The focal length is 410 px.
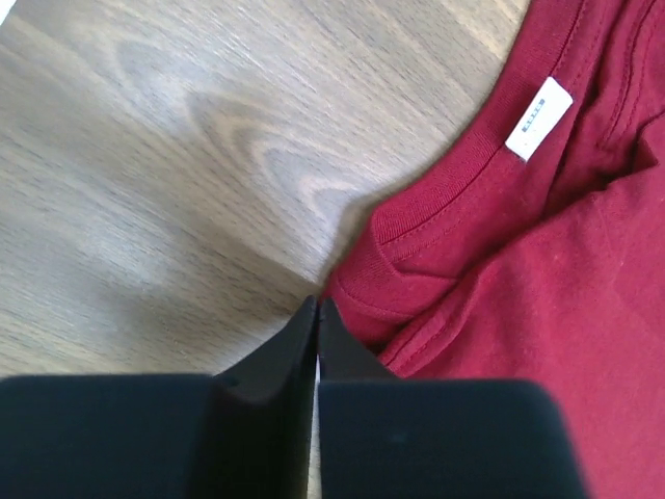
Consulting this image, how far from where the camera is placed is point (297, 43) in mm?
129

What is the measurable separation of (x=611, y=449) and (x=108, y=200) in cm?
25.7

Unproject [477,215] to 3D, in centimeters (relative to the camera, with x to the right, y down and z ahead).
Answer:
(5.4, -1.5, 15.5)

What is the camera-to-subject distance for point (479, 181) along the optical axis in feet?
0.498

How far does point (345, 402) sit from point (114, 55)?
0.127 meters

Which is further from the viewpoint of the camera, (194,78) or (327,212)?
(327,212)

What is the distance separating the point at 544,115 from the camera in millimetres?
147

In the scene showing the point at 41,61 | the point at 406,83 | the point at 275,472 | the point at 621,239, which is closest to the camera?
the point at 275,472

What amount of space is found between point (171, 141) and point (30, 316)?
0.233 ft

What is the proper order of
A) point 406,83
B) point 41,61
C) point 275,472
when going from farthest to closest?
point 406,83, point 41,61, point 275,472

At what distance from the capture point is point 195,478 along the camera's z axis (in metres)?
0.034

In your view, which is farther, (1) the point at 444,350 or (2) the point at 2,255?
(1) the point at 444,350

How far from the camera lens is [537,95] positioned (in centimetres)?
14.4

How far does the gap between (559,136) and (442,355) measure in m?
0.095

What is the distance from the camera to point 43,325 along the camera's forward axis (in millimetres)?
129

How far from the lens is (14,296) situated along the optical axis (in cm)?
12.5

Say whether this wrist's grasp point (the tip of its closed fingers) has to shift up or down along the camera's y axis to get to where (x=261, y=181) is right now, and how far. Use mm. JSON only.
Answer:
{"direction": "up", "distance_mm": 43}

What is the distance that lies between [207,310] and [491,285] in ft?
0.350

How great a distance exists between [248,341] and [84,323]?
54 millimetres

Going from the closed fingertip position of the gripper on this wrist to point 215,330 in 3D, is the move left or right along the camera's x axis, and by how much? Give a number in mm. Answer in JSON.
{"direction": "left", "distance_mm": 36}

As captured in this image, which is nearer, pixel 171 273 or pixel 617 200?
pixel 171 273

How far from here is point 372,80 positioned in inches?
5.46

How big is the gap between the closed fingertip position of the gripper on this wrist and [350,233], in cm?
2.9

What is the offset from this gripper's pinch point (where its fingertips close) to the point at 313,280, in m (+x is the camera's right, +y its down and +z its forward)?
(-0.002, -0.009, 0.002)

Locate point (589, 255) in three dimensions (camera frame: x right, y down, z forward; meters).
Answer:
(0.103, 0.000, 0.163)

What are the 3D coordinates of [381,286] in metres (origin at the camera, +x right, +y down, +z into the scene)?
(0.017, 0.012, 0.148)

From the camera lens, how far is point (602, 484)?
21.4 cm
